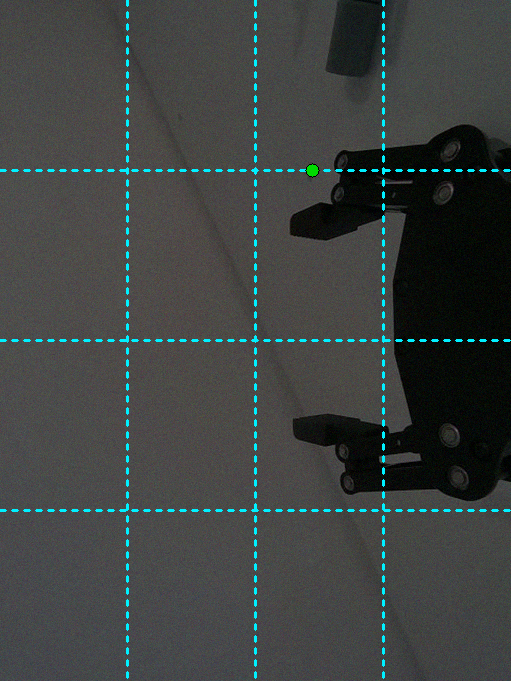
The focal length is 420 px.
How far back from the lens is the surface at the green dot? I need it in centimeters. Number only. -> 34.2
